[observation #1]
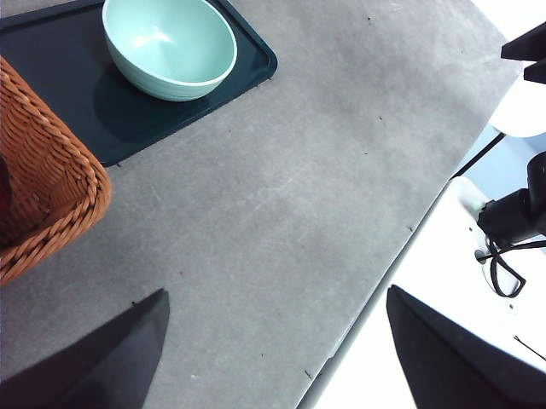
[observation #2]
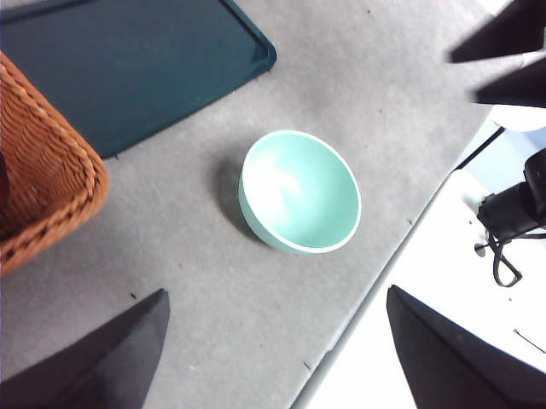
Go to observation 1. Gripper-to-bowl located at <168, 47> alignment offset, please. The alignment correction needed for the bowl located at <168, 47> in the tool frame is 11.8 cm to the left and 8.4 cm up.
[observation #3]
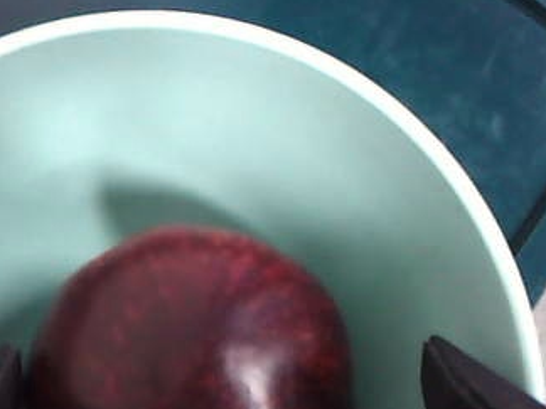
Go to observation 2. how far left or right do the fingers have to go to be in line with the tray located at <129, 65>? The left/right displacement of the tray located at <129, 65> relative to the tool tip is 14.7 cm to the left.
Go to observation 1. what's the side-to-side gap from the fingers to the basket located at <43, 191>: In the left-right direction, the basket located at <43, 191> is displaced from the claw by 17.7 cm to the left.
